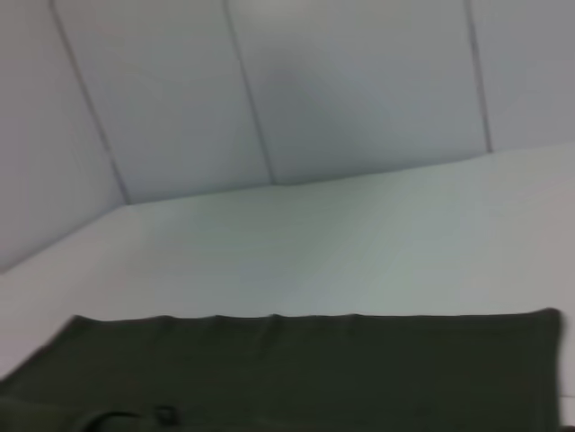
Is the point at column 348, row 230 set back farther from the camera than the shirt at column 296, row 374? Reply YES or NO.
YES
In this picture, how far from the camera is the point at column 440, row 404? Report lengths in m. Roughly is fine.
0.37
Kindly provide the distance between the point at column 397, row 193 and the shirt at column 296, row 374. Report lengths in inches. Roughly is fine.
17
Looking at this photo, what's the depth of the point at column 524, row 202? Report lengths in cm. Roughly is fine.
66
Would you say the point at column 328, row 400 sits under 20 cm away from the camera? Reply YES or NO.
NO
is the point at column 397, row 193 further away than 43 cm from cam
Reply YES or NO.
YES
